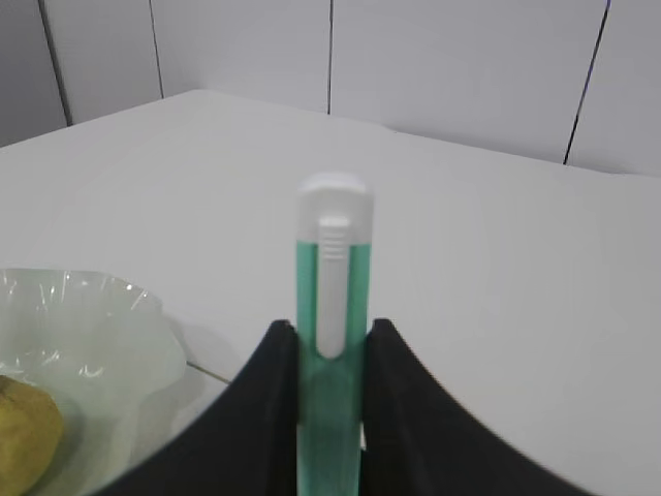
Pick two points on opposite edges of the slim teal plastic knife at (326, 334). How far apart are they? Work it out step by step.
Physical size ≈ 1.4 cm
Edges: (298, 333), (364, 336)
Size in the image = √((364 − 298)² + (336 − 333)²) = 66 px
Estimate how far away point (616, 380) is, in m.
0.367
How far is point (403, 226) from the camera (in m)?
0.560
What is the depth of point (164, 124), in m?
0.847
